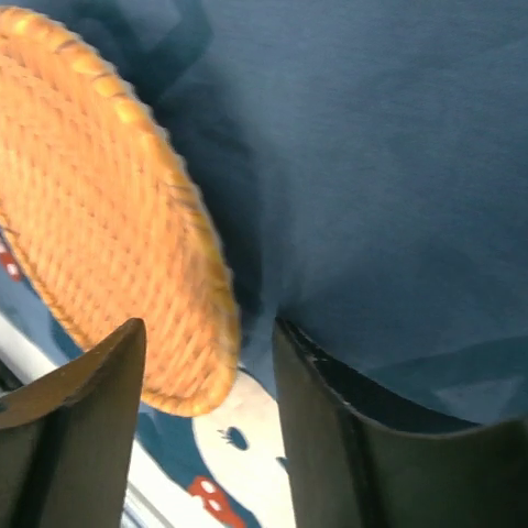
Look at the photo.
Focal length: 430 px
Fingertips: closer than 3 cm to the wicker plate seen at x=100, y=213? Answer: nope
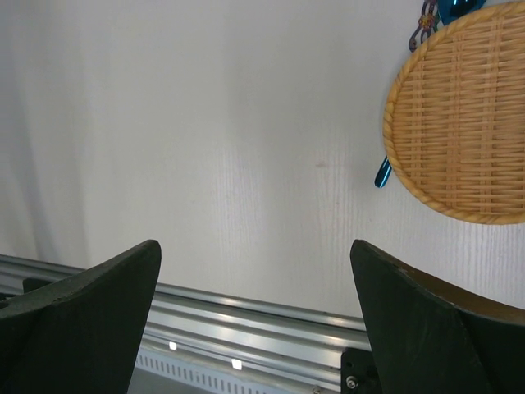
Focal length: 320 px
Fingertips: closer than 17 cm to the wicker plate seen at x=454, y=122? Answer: nope
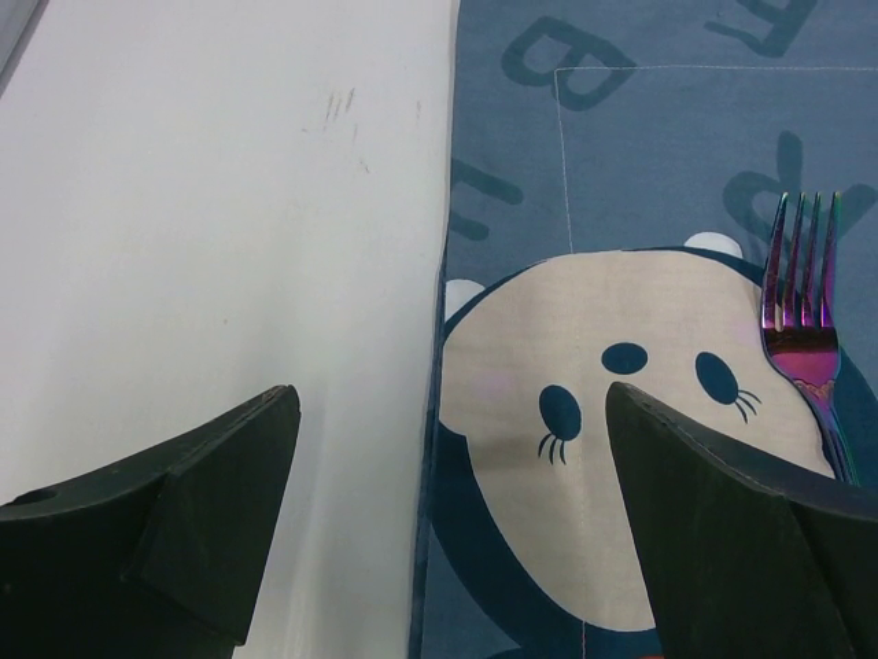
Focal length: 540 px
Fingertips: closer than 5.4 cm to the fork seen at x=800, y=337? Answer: nope
